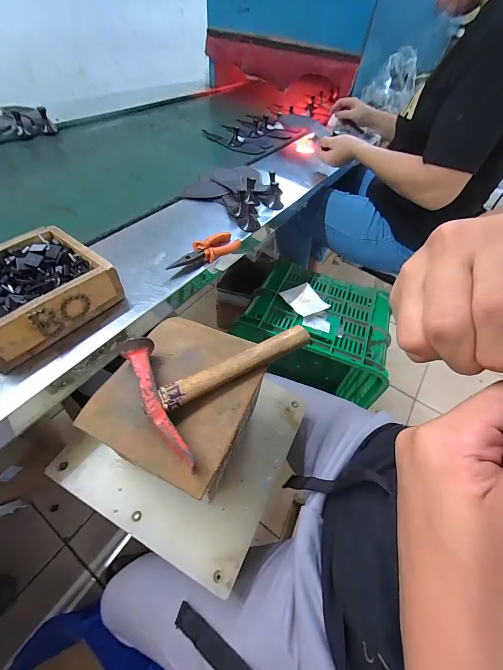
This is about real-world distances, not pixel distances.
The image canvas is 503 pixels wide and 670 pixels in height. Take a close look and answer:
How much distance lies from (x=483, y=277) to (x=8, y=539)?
4.095 feet

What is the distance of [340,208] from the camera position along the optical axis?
0.79m

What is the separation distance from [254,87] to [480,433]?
1556 millimetres

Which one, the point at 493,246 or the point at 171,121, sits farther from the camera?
the point at 171,121

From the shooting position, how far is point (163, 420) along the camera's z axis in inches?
10.35

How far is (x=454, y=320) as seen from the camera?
12.8 cm

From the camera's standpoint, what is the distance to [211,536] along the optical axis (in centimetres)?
35.4

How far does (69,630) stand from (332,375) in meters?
1.07

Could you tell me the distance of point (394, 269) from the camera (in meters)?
0.80

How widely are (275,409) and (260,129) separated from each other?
3.182 ft

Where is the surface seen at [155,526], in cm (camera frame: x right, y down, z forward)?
(-12.2, 24.3, 35.6)

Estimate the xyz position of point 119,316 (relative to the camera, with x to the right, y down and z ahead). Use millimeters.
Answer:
(-198, -28, 419)

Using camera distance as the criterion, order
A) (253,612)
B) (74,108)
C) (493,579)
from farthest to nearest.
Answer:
1. (74,108)
2. (253,612)
3. (493,579)

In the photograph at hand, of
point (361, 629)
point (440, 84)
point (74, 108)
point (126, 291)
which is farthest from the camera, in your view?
point (74, 108)

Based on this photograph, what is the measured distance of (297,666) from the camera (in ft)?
0.94

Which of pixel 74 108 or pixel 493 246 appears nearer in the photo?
pixel 493 246

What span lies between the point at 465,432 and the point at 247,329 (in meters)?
0.59

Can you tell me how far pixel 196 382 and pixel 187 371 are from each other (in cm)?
3.7

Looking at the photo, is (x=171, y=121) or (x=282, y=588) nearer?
(x=282, y=588)

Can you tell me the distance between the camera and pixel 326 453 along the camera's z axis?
1.468 ft

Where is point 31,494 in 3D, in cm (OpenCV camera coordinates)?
(-69.6, 50.5, 88.6)

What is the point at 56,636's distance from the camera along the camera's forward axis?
0.55 m

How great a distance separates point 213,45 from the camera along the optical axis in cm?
116.2
